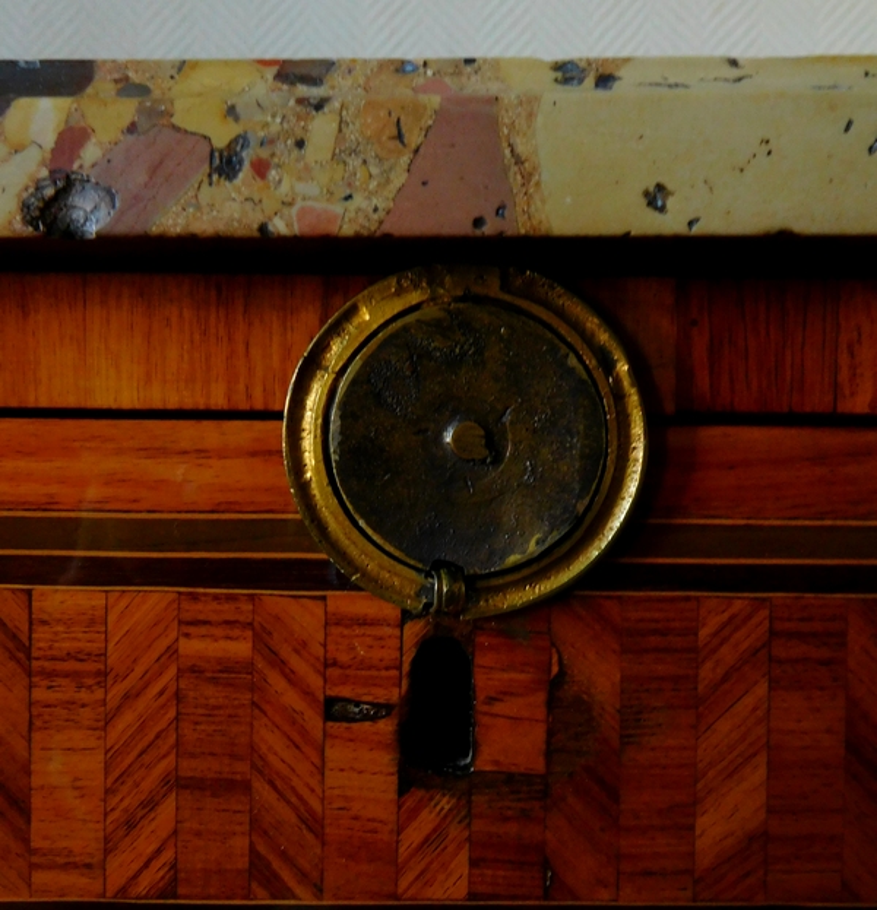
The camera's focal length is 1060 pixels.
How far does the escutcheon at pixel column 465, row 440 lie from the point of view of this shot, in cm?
Approximately 15.5 cm
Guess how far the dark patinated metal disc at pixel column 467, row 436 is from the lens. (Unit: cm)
Approximately 15.5 cm
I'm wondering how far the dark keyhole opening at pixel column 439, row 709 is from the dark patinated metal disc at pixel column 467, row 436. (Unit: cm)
Approximately 4.3 cm
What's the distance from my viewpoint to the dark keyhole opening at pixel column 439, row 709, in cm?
Approximately 16.3 cm
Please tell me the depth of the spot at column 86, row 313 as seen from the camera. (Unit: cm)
Approximately 16.2 cm
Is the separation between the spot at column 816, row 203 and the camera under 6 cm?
No
